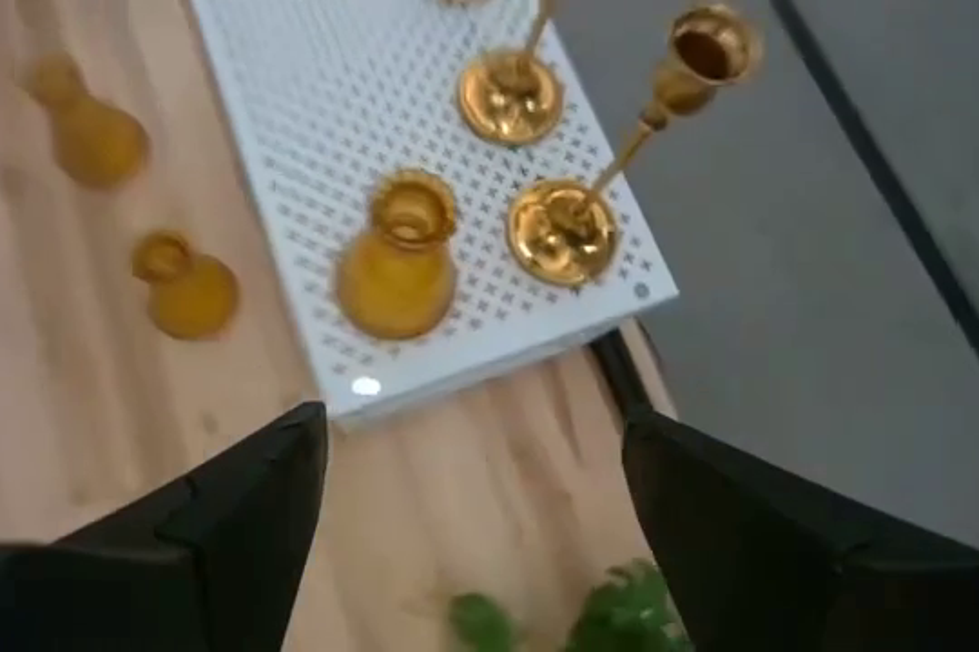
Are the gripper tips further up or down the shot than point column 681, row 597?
The gripper tips are further up in the shot.
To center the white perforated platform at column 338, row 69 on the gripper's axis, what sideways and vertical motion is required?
Move 2.4 inches to the left and 3.1 inches up.
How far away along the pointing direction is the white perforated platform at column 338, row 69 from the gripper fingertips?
Approx. 11.7 inches.
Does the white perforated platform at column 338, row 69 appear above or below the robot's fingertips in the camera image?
The white perforated platform at column 338, row 69 appears above the robot's fingertips in the camera image.
